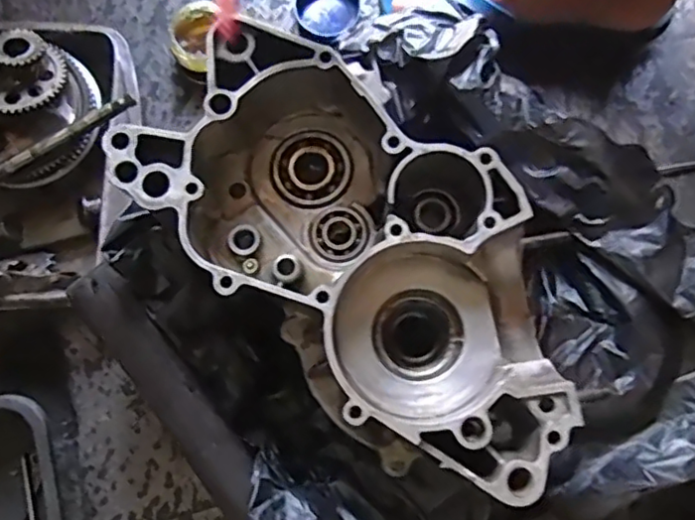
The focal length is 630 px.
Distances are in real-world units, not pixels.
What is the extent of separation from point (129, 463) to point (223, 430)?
184 millimetres

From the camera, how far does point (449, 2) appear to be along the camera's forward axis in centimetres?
54.8

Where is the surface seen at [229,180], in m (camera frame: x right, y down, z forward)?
(-0.074, -0.050, 0.394)

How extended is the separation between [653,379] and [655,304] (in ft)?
0.152

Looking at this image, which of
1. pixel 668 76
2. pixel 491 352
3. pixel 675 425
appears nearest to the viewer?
pixel 491 352

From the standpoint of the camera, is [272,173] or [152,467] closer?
[272,173]

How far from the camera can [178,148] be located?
0.348 m

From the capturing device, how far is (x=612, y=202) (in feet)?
1.234

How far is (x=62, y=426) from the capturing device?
1.722ft

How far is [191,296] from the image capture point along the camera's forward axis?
39.5 cm

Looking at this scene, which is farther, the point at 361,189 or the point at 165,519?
the point at 165,519

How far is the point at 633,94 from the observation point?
1.883 feet

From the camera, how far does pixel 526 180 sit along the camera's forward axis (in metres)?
0.401

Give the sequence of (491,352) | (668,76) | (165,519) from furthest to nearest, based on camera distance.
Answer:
(668,76) → (165,519) → (491,352)

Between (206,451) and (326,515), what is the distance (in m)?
0.082

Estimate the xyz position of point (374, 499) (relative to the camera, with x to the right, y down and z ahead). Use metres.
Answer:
(0.017, 0.149, 0.387)

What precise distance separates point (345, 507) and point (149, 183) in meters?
0.220

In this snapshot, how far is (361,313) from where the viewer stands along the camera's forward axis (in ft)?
1.160

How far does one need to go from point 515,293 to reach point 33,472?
405 mm

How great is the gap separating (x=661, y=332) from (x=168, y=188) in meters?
0.302

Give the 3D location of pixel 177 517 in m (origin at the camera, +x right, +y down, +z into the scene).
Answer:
(-0.137, 0.207, 0.505)

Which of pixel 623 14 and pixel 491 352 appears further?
pixel 623 14

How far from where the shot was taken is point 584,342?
39.7 cm
